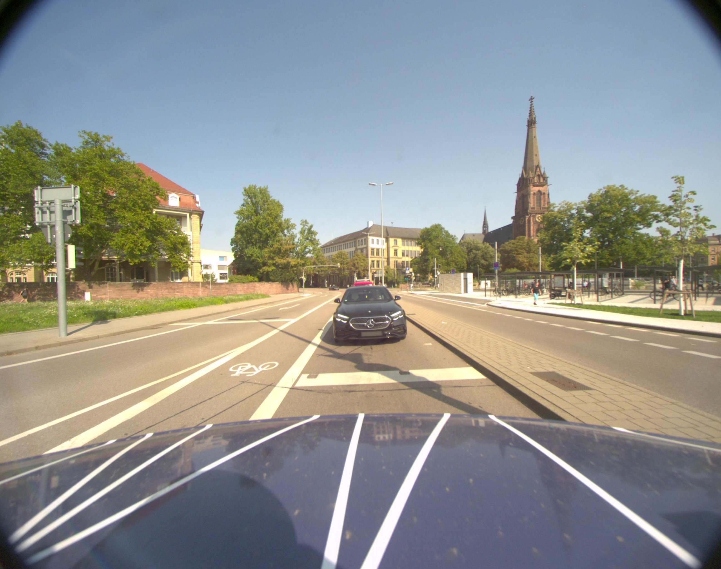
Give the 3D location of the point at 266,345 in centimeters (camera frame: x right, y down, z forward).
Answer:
(-281, 170, 742)

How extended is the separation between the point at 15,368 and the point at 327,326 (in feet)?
26.3

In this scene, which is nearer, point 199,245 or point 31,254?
point 31,254

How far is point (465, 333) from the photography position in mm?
7191

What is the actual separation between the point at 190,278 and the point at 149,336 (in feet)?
130

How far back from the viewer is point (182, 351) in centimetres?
715

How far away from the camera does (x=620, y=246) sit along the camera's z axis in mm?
47878

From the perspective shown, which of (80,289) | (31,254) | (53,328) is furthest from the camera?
(80,289)

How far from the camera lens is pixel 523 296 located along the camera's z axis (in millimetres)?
26963

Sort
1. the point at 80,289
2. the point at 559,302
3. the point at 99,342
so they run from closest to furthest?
the point at 99,342
the point at 559,302
the point at 80,289

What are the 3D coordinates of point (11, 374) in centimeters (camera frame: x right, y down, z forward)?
(-773, 192, 559)

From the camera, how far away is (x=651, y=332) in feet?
25.6

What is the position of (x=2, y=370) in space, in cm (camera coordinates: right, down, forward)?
(-844, 195, 595)

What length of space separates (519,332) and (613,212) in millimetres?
65041

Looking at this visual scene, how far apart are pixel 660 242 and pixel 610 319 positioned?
4.55 meters

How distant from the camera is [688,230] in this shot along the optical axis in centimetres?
1032

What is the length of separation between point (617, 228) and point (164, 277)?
83117 mm

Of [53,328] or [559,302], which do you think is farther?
[559,302]

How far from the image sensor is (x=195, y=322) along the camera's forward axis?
1328 centimetres

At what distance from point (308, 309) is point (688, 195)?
19.3m

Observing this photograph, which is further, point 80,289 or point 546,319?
point 80,289

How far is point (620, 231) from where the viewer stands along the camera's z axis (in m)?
48.0

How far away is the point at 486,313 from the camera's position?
42.5ft
